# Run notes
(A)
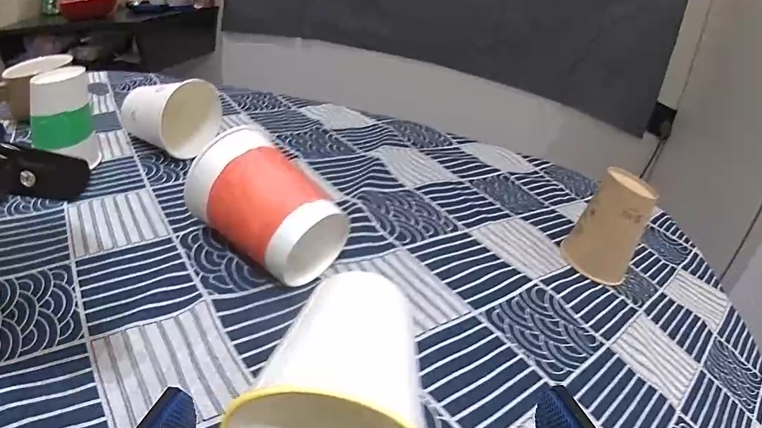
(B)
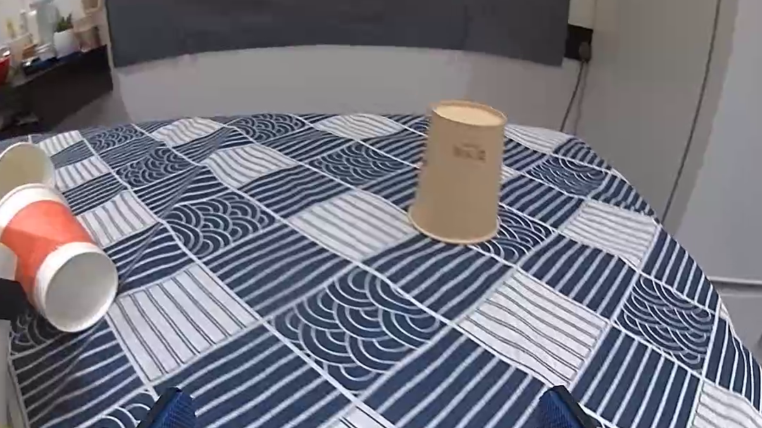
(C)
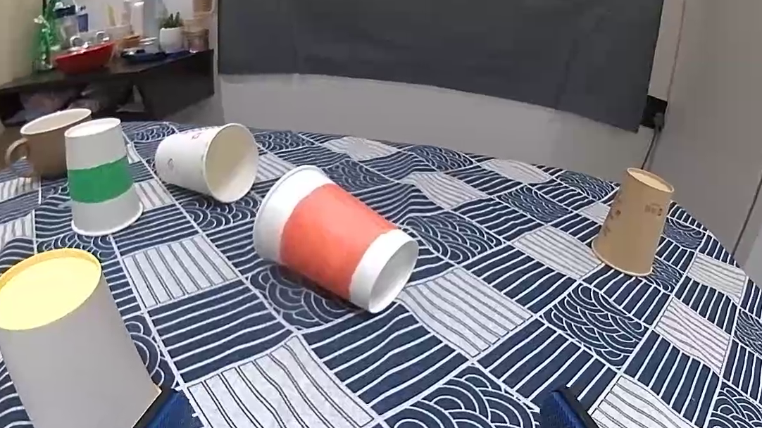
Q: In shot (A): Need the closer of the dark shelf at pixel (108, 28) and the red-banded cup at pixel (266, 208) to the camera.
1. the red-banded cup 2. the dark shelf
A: 1
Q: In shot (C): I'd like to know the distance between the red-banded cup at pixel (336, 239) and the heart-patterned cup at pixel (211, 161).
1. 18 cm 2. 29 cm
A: 1
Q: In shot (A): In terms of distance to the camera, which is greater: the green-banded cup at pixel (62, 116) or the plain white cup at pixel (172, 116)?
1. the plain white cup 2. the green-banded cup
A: 1
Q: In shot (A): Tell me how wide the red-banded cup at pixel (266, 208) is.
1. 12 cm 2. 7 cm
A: 2
